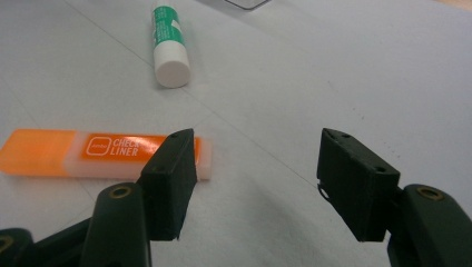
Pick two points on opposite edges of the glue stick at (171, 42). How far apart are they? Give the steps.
True size ~ 2.1 cm
Opposite edges: (155, 44), (182, 42)
Apparent size = sqrt((182 - 155)**2 + (44 - 42)**2) = 27 px
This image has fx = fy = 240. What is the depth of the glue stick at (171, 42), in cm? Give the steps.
Distance from the camera = focal length * true size / apparent size = 240 * 2.1 / 27 = 18.7 cm
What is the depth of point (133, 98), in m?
0.18
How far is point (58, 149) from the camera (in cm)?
13.3
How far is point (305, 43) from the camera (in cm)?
22.7
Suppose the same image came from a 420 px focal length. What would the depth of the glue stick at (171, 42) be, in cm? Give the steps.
Distance from the camera = focal length * true size / apparent size = 420 * 2.1 / 27 = 32.7 cm
